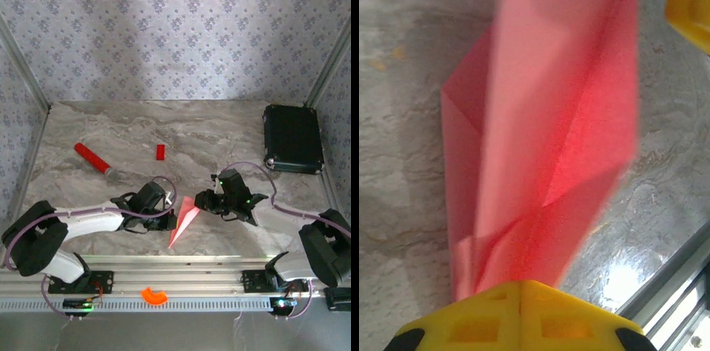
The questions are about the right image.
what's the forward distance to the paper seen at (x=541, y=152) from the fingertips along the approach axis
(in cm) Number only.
5.2

